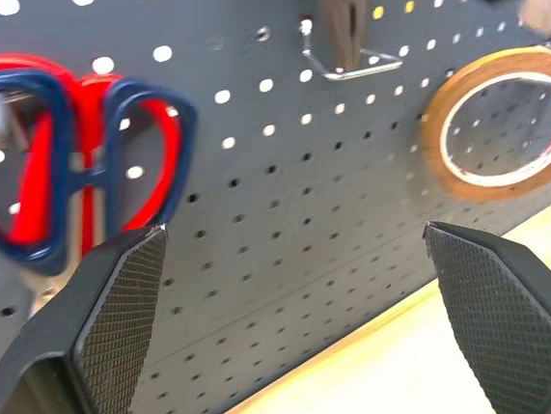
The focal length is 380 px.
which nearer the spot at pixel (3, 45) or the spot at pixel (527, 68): The spot at pixel (3, 45).
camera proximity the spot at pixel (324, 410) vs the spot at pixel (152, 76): The spot at pixel (152, 76).
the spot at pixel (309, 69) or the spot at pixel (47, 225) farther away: The spot at pixel (309, 69).
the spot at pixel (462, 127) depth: 0.280 m.
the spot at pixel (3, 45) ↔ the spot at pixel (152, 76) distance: 0.048 m.
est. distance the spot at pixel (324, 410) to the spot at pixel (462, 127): 0.237 m.
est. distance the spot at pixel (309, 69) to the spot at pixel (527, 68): 0.135 m.
